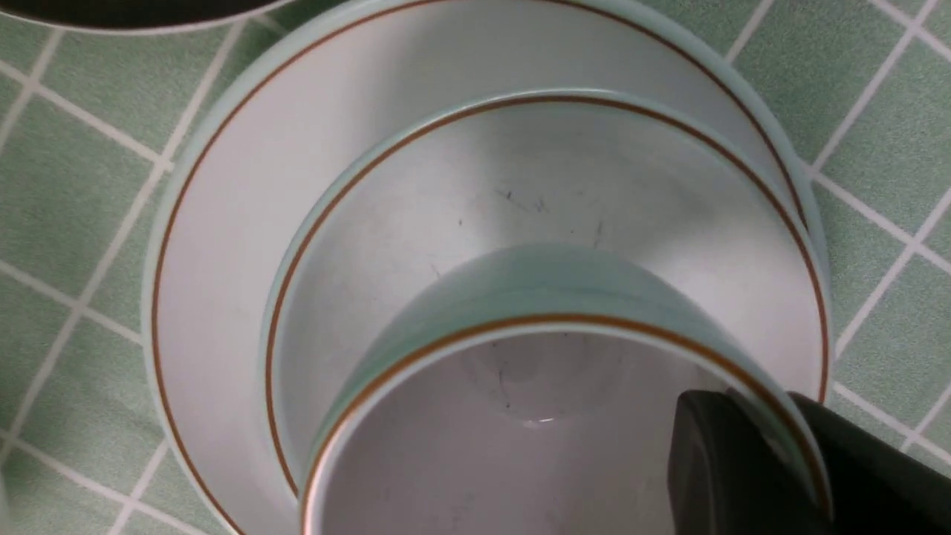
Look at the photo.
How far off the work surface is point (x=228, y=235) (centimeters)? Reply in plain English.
Point (x=228, y=235) is 1.5 cm above the work surface.
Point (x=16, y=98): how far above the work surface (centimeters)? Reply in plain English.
Point (x=16, y=98) is 0.0 cm above the work surface.
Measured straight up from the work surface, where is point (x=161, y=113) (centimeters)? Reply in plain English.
Relative to the work surface, the height of point (x=161, y=113) is 0.0 cm.
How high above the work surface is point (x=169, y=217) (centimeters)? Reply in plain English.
Measured up from the work surface, point (x=169, y=217) is at 2.1 cm.
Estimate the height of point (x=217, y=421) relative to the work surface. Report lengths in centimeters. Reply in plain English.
Point (x=217, y=421) is 1.8 cm above the work surface.
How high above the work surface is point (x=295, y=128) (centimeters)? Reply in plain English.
Measured up from the work surface, point (x=295, y=128) is at 1.5 cm.
